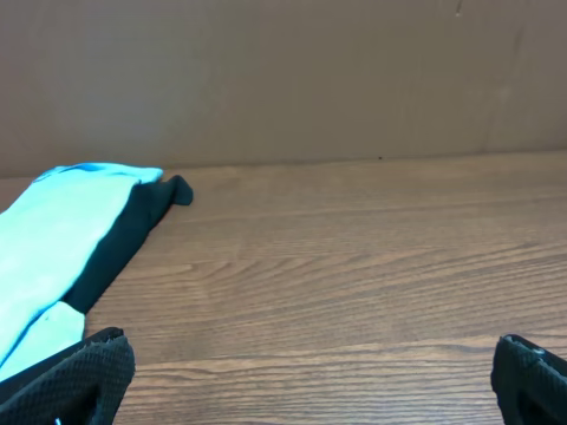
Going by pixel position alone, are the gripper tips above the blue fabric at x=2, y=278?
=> no
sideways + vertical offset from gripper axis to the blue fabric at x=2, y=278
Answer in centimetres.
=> left 28.6, down 13.5
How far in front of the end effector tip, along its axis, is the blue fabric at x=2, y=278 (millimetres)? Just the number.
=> 217
